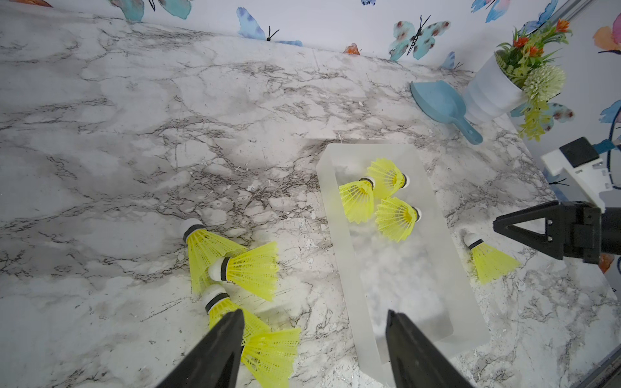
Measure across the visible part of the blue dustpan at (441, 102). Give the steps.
Physical size ≈ 18.8 cm
Edges: (417, 82), (481, 135)
Size in pixels = √((481 − 417)² + (135 − 82)²) = 83 px
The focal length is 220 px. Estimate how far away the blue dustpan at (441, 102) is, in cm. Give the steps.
Depth = focal length × physical size / size in pixels = 220 × 18.8 / 83 = 49.8 cm
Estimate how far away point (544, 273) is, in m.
0.44
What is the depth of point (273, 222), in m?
0.31
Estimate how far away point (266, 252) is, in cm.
25.7
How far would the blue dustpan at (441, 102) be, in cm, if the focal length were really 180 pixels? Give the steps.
Depth = focal length × physical size / size in pixels = 180 × 18.8 / 83 = 40.8 cm
